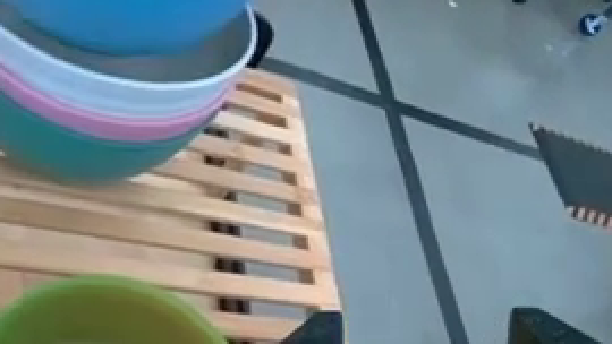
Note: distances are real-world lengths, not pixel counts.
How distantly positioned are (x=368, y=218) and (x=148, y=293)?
187.0 centimetres

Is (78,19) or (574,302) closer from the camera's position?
(78,19)

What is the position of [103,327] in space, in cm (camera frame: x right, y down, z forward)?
(-9.2, 7.1, 33.5)

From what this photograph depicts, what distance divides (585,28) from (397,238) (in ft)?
8.444

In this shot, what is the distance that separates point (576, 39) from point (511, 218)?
1819mm

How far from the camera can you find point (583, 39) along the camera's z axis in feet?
13.213

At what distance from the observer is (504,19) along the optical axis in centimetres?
361.7

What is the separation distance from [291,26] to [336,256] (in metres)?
0.989

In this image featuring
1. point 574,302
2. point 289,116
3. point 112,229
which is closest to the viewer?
point 112,229

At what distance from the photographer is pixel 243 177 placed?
1.625ft

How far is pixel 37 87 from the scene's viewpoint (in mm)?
332

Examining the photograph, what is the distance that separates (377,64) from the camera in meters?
2.771

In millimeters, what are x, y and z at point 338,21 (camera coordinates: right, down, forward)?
(130, -569, 2819)

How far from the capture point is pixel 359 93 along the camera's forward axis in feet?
8.484

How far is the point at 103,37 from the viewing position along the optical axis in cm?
31.5

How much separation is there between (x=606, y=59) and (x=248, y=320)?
404.8cm

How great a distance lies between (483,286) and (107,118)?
2.053 meters

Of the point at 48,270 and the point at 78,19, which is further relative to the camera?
the point at 48,270

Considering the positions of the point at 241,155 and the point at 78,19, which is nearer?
the point at 78,19

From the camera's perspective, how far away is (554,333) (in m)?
0.091

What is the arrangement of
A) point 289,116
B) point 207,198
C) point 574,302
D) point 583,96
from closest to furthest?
point 207,198, point 289,116, point 574,302, point 583,96

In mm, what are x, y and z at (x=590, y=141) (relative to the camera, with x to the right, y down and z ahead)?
(1305, -140, 3287)

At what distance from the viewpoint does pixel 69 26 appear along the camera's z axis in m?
0.311
